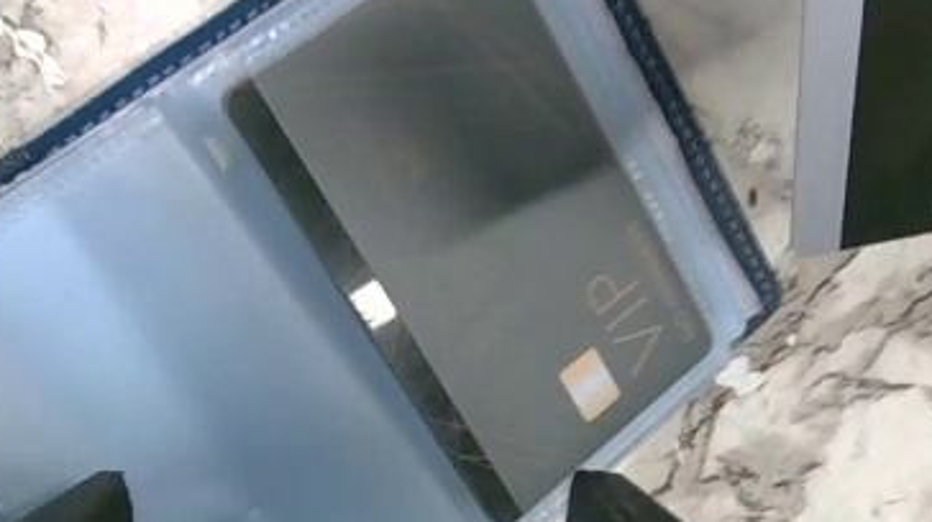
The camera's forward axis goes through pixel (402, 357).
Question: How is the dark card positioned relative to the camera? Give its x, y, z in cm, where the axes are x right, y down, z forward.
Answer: (0.3, -3.7, 17.7)

